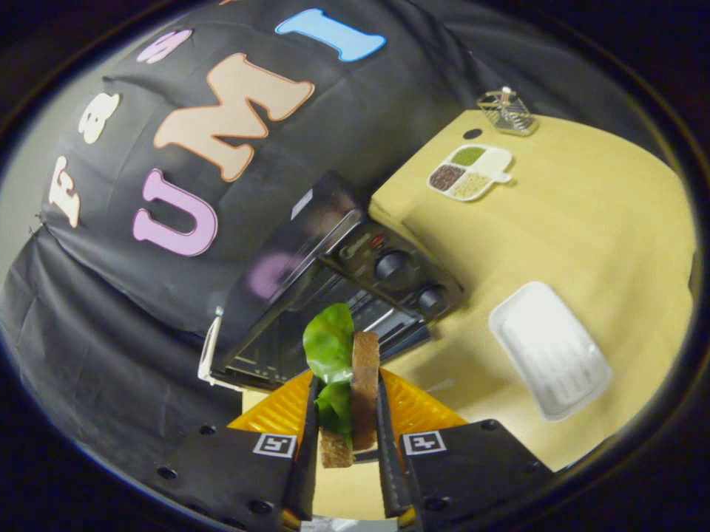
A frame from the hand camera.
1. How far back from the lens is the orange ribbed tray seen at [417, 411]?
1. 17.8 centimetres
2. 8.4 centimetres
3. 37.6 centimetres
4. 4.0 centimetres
2
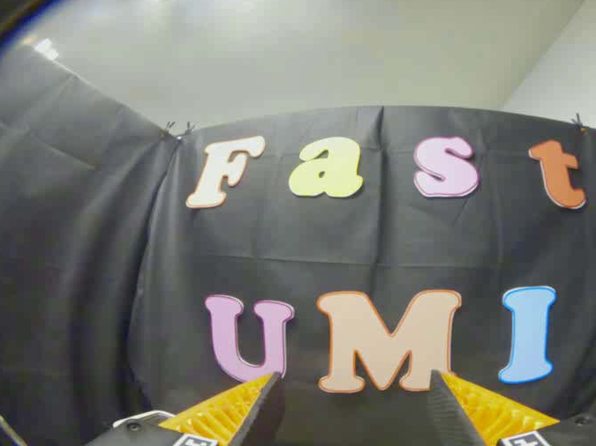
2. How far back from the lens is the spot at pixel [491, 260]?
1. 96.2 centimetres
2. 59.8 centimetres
2
